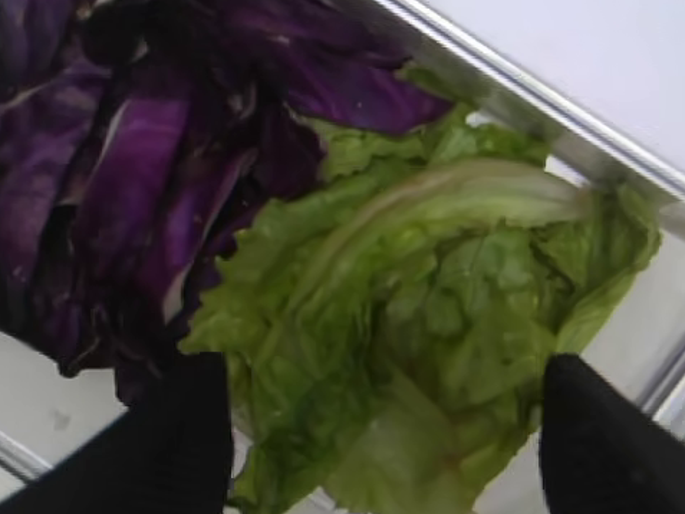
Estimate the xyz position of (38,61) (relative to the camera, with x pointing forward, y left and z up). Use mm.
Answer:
(184, 78, 51)

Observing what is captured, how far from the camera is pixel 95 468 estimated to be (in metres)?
0.09

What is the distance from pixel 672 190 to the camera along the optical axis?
0.15 meters

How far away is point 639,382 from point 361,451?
0.08 metres

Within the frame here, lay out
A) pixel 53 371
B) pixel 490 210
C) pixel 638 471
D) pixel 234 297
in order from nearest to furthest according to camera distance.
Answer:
pixel 638 471, pixel 490 210, pixel 234 297, pixel 53 371

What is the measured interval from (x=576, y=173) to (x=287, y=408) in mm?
97

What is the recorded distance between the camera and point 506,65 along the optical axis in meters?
0.15

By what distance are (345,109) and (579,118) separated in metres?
0.06

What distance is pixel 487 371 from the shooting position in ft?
0.58

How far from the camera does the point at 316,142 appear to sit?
0.588ft

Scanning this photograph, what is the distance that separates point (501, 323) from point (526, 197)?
3.2 cm

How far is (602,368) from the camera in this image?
0.645 ft

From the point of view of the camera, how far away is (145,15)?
0.18m

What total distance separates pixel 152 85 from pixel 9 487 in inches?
5.14

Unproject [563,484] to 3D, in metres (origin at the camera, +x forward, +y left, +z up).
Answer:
(0.107, -0.033, -0.034)

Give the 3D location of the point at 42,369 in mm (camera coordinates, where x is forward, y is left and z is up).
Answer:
(218, 89, -33)

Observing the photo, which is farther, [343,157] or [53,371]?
[53,371]

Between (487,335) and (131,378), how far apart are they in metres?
0.09

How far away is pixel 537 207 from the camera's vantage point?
0.552 feet

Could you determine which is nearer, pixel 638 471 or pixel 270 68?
pixel 638 471

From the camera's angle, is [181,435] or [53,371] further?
[53,371]

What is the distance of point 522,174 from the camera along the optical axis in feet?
0.54

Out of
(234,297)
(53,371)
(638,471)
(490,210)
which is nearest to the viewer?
(638,471)
